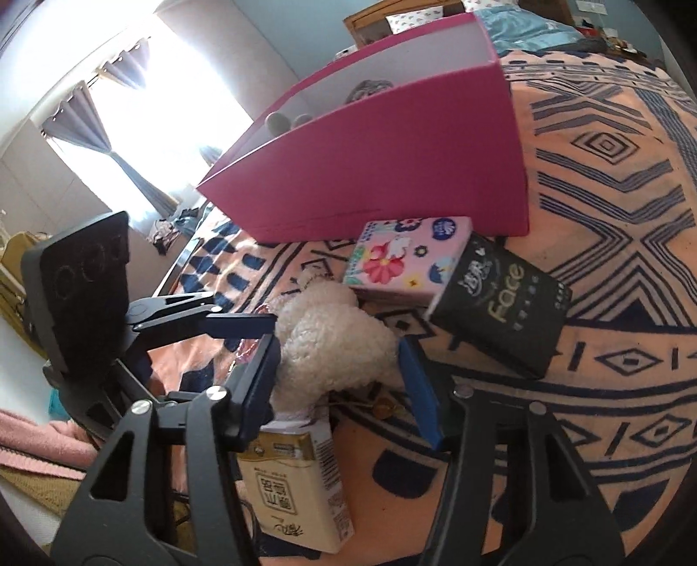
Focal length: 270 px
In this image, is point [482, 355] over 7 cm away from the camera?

yes

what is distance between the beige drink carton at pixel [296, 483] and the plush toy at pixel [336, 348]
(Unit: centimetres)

6.6 cm

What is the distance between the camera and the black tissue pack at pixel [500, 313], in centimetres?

9.8 cm

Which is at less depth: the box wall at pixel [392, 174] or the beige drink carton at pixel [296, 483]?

the beige drink carton

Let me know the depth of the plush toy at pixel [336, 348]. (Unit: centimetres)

11.0 cm

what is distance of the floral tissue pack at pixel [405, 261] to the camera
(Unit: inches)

5.8 in

